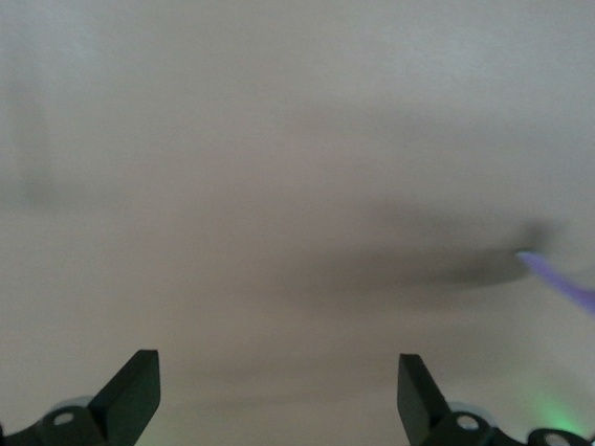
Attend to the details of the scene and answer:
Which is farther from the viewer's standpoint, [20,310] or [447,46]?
[20,310]

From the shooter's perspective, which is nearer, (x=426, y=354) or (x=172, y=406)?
(x=172, y=406)

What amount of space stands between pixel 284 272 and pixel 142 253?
0.599ft

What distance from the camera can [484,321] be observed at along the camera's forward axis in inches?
25.27

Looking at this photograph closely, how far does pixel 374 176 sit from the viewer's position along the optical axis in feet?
1.715

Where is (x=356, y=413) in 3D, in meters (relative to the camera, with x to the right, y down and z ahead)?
(0.098, 0.314, 0.667)

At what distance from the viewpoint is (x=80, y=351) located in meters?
0.544

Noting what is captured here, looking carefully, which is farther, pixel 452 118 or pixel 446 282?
pixel 446 282

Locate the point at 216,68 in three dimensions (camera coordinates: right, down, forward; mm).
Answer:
(-89, -170, 447)

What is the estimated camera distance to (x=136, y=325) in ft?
1.785

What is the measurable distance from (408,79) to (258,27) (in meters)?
0.185

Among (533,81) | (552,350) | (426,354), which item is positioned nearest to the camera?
(533,81)

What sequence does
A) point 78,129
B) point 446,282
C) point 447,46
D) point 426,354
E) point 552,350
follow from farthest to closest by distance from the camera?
point 552,350
point 426,354
point 446,282
point 447,46
point 78,129

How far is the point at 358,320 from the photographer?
1.972 feet

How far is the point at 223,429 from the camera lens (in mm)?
634

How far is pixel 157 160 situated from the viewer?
0.472 m

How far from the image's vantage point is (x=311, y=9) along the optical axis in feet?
1.446

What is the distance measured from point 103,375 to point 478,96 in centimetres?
62.3

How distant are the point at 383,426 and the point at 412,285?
275 mm

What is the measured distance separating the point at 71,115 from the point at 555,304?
74.4cm

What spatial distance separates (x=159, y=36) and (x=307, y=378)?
505mm

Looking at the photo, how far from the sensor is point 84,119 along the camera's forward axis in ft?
1.458

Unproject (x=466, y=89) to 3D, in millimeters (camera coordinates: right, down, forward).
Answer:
(212, -167, 501)
